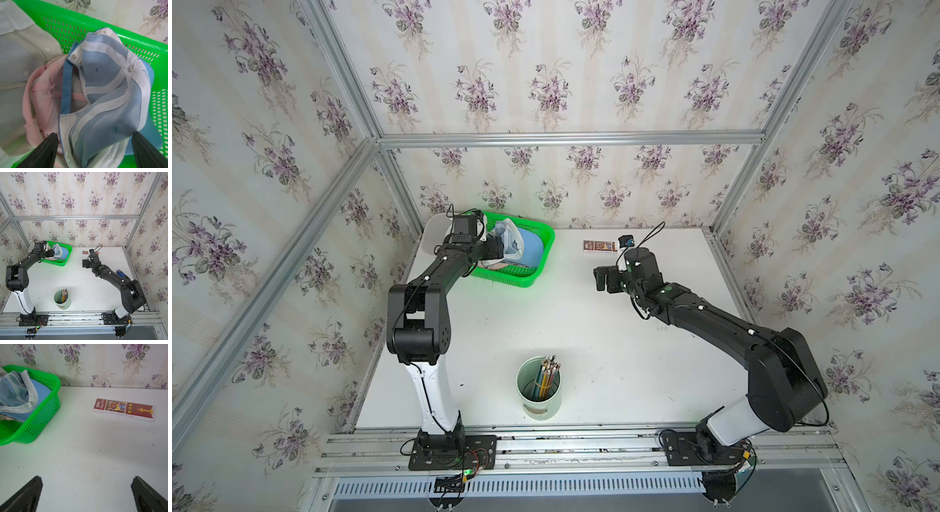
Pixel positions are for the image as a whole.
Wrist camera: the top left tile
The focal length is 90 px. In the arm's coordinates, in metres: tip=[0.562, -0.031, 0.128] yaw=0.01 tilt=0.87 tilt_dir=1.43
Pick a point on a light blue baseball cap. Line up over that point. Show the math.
Light blue baseball cap: pixel (108, 87)
Going straight down, the gripper lands at: (95, 136)
Offset right in the picture ≈ 0.027 m
Offset up in the picture ≈ 0.062 m
Picture right, in the arm's axes = (cos(yaw), sin(yaw)) = (cos(0.01), sin(0.01)) = (1.000, 0.010)
Picture up, in the arm's axes = (-sin(yaw), cos(yaw)) = (-0.010, 1.000)
Move = offset right × picture right + offset up × picture up = 0.027 × (1.000, 0.010) + 0.062 × (-0.010, 1.000) = (0.026, 0.062) m
Target = tip + move = (0.562, -0.031) + (0.026, 0.062) = (0.588, 0.031) m
Length of the move = √(0.026² + 0.062²) = 0.067 m
Lined up before moving (within 0.02 m)? 0.067 ≥ 0.02, so no
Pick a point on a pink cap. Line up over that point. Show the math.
Pink cap: pixel (41, 90)
Going straight down, the gripper lands at: (95, 136)
Offset right in the picture ≈ -0.079 m
Offset up in the picture ≈ 0.058 m
Picture right, in the arm's axes = (cos(yaw), sin(yaw)) = (cos(0.01), sin(0.01)) = (1.000, 0.010)
Picture up, in the arm's axes = (-sin(yaw), cos(yaw)) = (-0.010, 1.000)
Move = offset right × picture right + offset up × picture up = -0.079 × (1.000, 0.010) + 0.058 × (-0.010, 1.000) = (-0.080, 0.057) m
Target = tip + move = (0.562, -0.031) + (-0.080, 0.057) = (0.482, 0.026) m
Length of the move = √((-0.080)² + 0.057²) = 0.098 m
Lined up before moving (within 0.02 m)? 0.098 ≥ 0.02, so no
